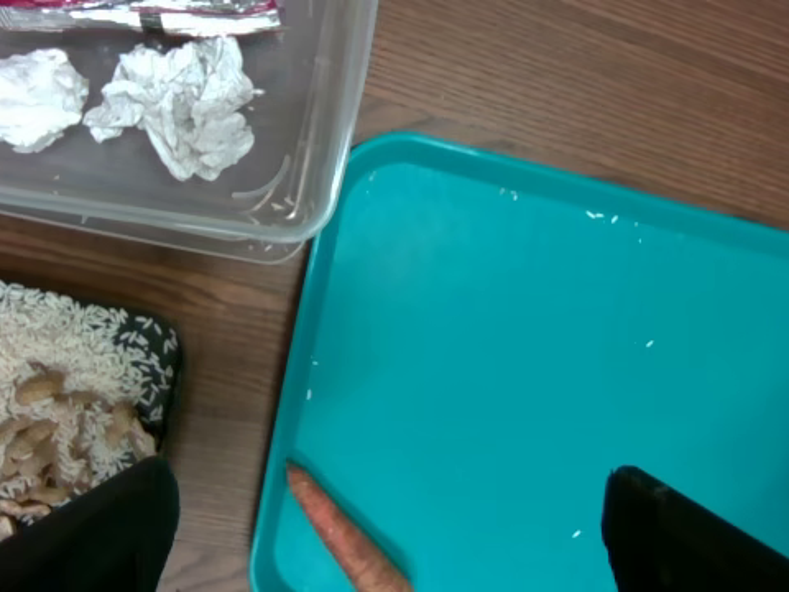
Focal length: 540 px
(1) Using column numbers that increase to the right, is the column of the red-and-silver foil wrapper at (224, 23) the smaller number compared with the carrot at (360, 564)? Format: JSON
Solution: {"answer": "yes"}
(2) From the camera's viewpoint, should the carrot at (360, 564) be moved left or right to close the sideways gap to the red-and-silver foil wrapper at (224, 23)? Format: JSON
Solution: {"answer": "left"}
